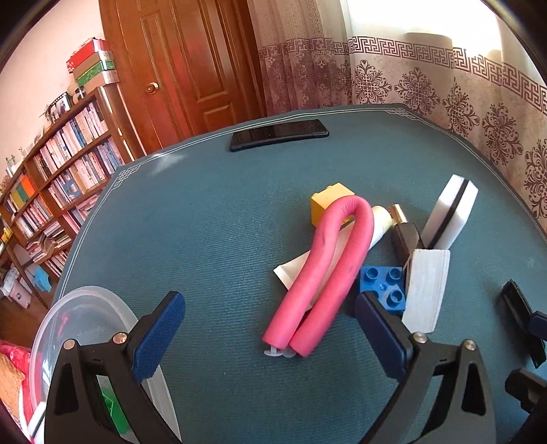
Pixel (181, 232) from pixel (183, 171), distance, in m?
0.146 metres
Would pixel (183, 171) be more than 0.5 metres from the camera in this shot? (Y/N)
N
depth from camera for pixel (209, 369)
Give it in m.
The camera is 0.115 metres from pixel (209, 369).
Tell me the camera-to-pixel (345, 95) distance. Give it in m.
About 0.566 metres from the camera.
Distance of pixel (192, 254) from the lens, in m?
About 0.188 metres from the camera.
